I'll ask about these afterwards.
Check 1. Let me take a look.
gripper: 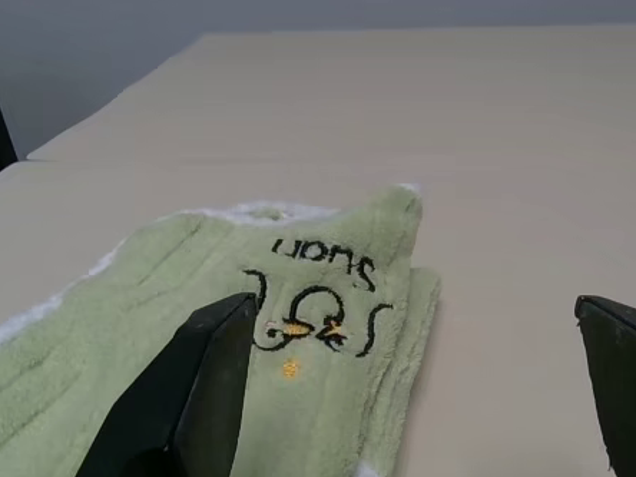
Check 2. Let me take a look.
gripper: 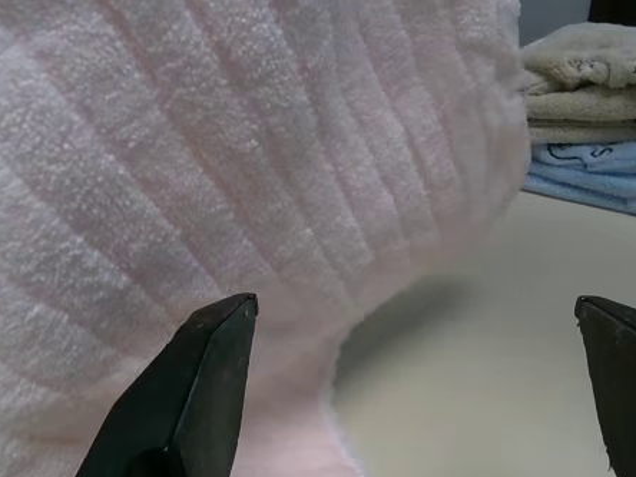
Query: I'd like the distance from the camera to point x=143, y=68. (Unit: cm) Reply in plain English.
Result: Roughly 14cm from the viewpoint.
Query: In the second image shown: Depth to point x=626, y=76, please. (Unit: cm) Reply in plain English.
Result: Roughly 33cm.
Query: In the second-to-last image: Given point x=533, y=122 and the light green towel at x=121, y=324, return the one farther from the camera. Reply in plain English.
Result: Probably point x=533, y=122.
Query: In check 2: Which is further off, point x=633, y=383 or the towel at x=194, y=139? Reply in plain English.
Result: It's the towel at x=194, y=139.
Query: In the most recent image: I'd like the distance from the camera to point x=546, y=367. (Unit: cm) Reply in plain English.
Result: It's 24cm away.
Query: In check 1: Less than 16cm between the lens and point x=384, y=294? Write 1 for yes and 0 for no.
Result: 0
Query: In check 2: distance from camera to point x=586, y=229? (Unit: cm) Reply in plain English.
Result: About 35cm from the camera.
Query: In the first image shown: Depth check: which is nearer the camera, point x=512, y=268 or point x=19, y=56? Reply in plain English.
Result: Point x=512, y=268.
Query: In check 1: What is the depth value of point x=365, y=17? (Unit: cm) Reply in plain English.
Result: Roughly 104cm from the viewpoint.
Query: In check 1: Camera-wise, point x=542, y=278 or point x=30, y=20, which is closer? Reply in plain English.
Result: Point x=542, y=278, by the look of it.
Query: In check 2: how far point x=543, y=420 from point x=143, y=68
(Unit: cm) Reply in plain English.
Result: Looks like 19cm.
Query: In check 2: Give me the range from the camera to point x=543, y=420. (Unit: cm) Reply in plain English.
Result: Maybe 22cm.
